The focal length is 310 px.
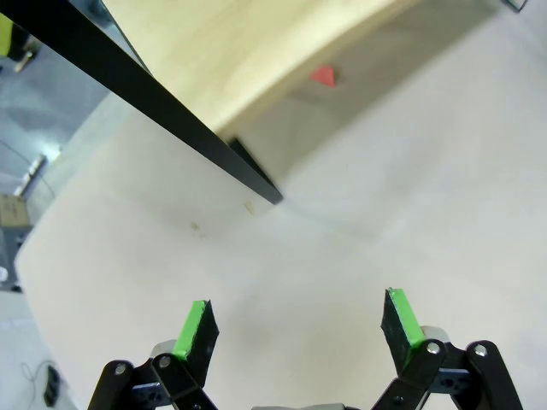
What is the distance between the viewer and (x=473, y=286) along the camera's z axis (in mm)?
241

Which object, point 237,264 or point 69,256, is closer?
point 237,264

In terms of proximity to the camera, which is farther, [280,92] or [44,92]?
[44,92]

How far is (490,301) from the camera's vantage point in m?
0.235

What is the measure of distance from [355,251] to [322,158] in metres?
0.091

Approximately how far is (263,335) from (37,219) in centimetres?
198.1

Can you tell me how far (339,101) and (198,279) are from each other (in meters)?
0.224

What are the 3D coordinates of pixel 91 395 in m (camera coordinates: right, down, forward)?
(-0.249, 0.248, 0.311)

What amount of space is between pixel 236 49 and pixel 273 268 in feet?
0.650

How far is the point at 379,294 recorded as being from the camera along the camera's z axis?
0.852 feet

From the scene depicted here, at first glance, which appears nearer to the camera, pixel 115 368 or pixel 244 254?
pixel 115 368

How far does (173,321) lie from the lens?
0.976 feet

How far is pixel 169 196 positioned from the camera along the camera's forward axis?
0.314 meters

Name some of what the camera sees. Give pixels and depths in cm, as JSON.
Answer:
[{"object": "shelf", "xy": [256, 51], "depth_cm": 13.1}]

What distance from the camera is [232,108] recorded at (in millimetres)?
130

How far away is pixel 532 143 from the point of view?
23.8cm

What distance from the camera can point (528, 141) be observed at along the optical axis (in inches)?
9.44

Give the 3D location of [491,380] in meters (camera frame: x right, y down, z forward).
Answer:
(0.065, 0.052, 0.067)
